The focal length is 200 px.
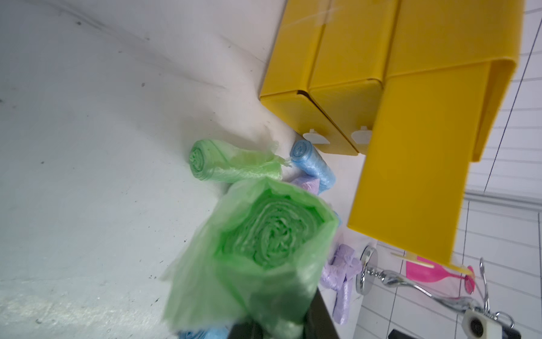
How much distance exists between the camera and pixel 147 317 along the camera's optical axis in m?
0.195

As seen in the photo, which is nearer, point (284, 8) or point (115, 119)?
point (115, 119)

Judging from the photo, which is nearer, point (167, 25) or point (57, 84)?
point (57, 84)

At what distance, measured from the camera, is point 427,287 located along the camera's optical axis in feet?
2.093

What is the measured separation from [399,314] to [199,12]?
35.29 inches

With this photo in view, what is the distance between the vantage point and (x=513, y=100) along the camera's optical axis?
16.88 inches

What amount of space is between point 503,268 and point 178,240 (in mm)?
911

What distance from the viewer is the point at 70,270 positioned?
6.01 inches

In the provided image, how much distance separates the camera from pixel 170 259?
204 mm

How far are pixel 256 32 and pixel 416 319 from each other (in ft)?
2.830

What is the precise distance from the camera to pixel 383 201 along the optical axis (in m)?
0.134

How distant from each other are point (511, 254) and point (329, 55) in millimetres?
865

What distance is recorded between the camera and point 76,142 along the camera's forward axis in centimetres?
14.6

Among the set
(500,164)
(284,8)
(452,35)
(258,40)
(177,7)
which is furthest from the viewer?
(500,164)

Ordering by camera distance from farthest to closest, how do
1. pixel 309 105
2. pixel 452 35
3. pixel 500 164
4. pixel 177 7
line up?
1. pixel 500 164
2. pixel 309 105
3. pixel 177 7
4. pixel 452 35

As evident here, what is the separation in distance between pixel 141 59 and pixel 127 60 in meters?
0.010

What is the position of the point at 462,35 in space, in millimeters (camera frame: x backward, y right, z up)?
(-128, 127, 83)

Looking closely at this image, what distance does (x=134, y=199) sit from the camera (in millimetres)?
176

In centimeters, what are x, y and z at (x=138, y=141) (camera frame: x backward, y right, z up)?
(-17.3, -10.9, 2.1)

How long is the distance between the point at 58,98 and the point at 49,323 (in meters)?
0.143

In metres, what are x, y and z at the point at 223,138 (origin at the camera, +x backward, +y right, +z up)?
(-0.233, -0.053, 0.033)

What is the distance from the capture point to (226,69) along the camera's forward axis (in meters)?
0.224

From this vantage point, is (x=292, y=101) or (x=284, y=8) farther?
(x=284, y=8)
